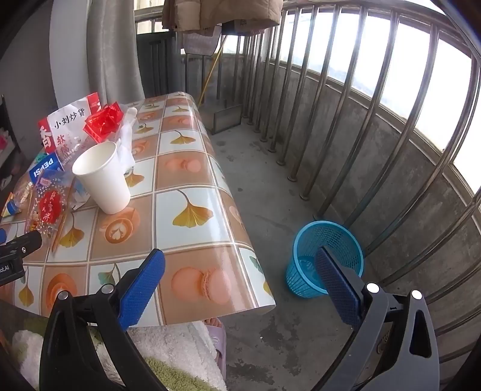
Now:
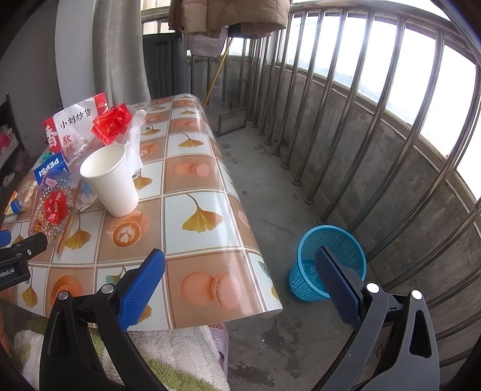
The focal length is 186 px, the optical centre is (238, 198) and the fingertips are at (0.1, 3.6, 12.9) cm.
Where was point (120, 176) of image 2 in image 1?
[112, 174]
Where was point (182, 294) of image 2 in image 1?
[173, 289]
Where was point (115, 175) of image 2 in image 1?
[107, 173]
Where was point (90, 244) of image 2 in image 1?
[83, 242]
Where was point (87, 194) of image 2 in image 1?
[80, 192]
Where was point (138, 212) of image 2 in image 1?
[129, 208]
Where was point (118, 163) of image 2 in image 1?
[109, 160]
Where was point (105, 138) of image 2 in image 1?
[98, 136]
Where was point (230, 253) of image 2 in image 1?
[221, 248]
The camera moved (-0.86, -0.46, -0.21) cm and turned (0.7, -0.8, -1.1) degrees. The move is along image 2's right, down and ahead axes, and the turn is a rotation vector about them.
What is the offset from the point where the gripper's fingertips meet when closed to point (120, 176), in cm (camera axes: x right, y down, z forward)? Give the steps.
In image 1: (112, 174)
Lens distortion: too large to triangulate
Estimated depth ≈ 18.7 cm
Right of the camera ≈ -14.1 cm
Down from the camera ≈ -2.6 cm
Offset = (right, down, depth) - fingertips = (-14.1, -2.6, 18.7) - (0.1, 3.6, 12.9) = (-14.2, -6.2, 5.8) cm
Between the fingers? no
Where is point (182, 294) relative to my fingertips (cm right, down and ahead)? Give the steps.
In image 1: (173, 289)
Lens distortion: too large to triangulate
Estimated depth ≈ 16.4 cm
Right of the camera ≈ -5.7 cm
Down from the camera ≈ 9.7 cm
Offset = (right, down, depth) - fingertips = (-5.7, 9.7, 16.4) - (0.1, 3.6, 12.9) = (-5.8, 6.1, 3.5) cm
Between the fingers? no
